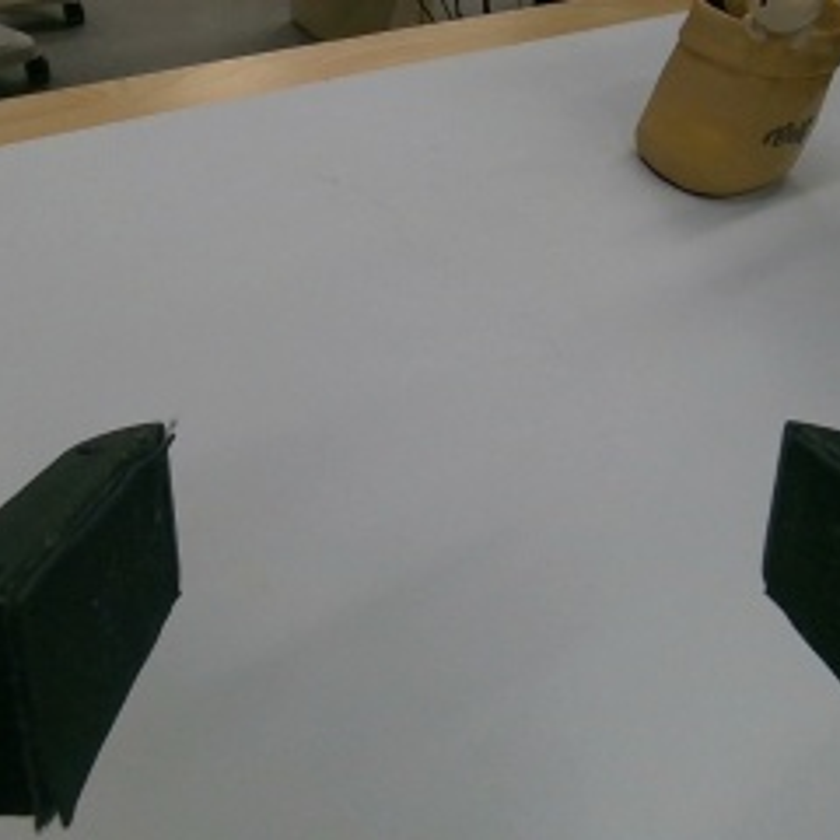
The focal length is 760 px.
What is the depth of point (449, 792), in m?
0.177
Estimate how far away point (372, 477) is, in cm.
24.0
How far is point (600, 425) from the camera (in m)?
0.262
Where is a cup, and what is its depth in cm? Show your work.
Location: (743, 96)
Edges: (669, 53), (812, 118)
Span in the image = sqrt((812 - 669)**2 + (118 - 53)**2) = 157 px
True span ~ 7.3 cm
Depth = focal length * true span / span in the image = 760 * 7.3 / 157 = 35.3 cm
